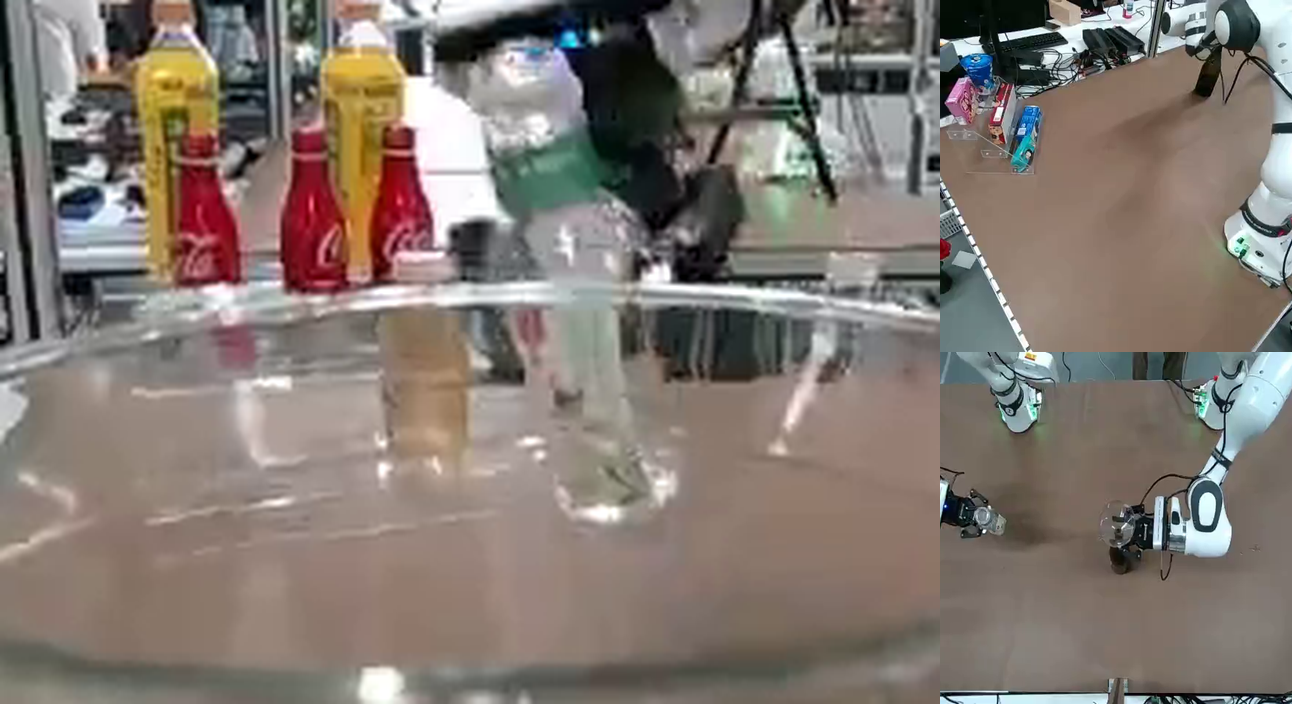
For the funnel at (x=486, y=625) and point (x=176, y=78), whose distance to the camera is larger? Tell me briefly.
Farther: point (x=176, y=78)
Depth check: is point (x=165, y=476) in front of point (x=213, y=231) from the camera's point of view? Yes or no?
yes
Find the distance between point (x=147, y=395) and the funnel at (x=486, y=625). (Unit: centimetres) Roughly is fine. Tell me briefly.
My estimate is 5 cm.
How long would a straight line from point (x=894, y=482) to point (x=213, y=231) be (centimetres)? Roughly is fine. Tell me briefly.
The distance is about 108 cm.
When you look at this picture and think about how far things are from the camera, which would you say is nearer, point (x=147, y=395) or point (x=362, y=78)? Tell me briefly.
Closer: point (x=147, y=395)
Need depth of point (x=402, y=461) from the camera. (Unit: centimetres) Roughly is fine. Tell me briefly.
Approximately 18 cm.
I'd like the distance from the camera to point (x=894, y=482). (Unit: centimetres) Roughly is fine. Tell me briefly.
Close to 16 cm.
What distance separates point (x=362, y=78) from point (x=176, y=78) (centimetres)? Roughly is fine. Tell me briefly.
~15 cm
